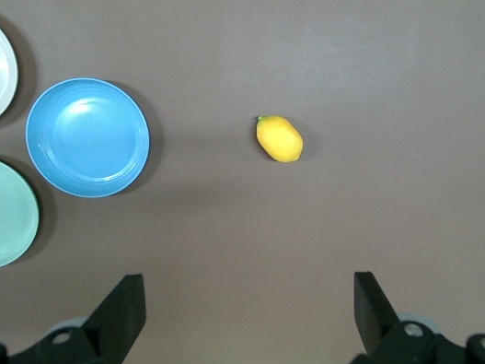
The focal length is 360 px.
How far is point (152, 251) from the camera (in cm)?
65.0
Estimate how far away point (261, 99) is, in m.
0.620
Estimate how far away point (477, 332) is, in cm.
70.4
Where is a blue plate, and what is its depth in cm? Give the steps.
Pixel: (86, 127)
Opposite edges: (26, 137), (148, 137)
Size in pixels = 148 − 26 = 122 px
Physical size ≈ 20.0 cm
Depth = focal length × physical size / size in pixels = 360 × 20.0 / 122 = 59.0 cm
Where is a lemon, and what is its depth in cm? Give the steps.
Pixel: (278, 137)
Opposite edges: (258, 117), (298, 157)
Size in pixels = √((298 − 258)² + (157 − 117)²) = 57 px
Physical size ≈ 9.5 cm
Depth = focal length × physical size / size in pixels = 360 × 9.5 / 57 = 60.0 cm
